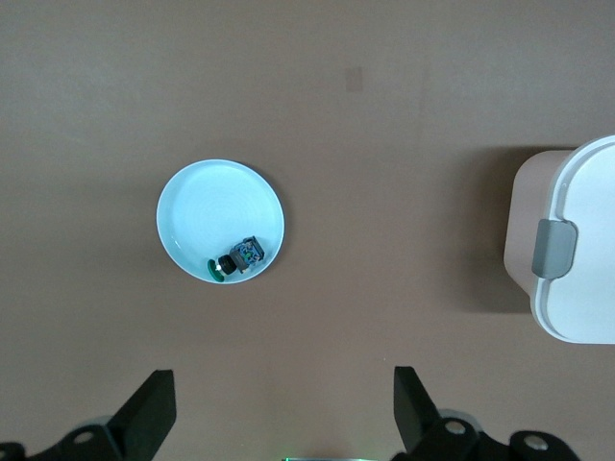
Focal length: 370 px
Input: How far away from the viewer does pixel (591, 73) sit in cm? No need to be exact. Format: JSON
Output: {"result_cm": 49}
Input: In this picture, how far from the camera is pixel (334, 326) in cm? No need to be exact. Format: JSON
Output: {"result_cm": 59}
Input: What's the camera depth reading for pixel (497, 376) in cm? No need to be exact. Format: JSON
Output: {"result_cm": 61}
